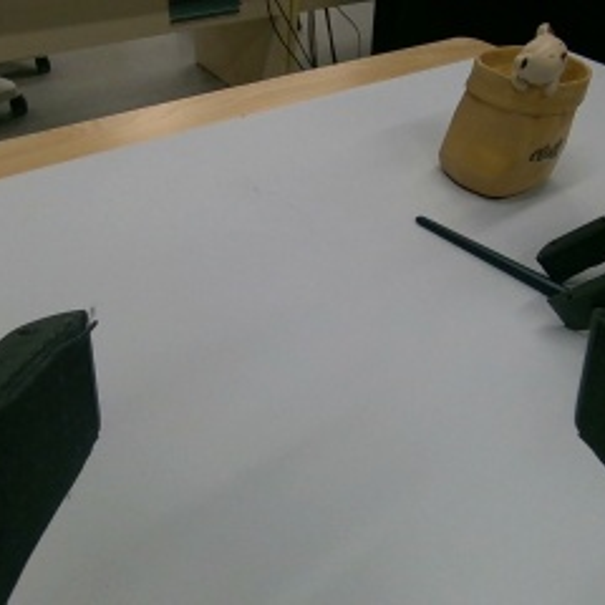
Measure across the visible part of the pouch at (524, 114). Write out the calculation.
Real size ≈ 7.1 cm
Edges: (465, 90), (567, 132)
Size in the image = √((567 − 465)² + (132 − 90)²) = 110 px
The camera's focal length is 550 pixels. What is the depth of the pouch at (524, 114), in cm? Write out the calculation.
Distance = focal length × real size / size in the image = 550 × 7.1 / 110 = 35.5 cm
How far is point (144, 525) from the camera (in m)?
0.199
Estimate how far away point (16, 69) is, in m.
1.976
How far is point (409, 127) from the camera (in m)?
0.442
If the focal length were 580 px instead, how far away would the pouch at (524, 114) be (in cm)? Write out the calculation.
Distance = focal length × real size / size in the image = 580 × 7.1 / 110 = 37.4 cm
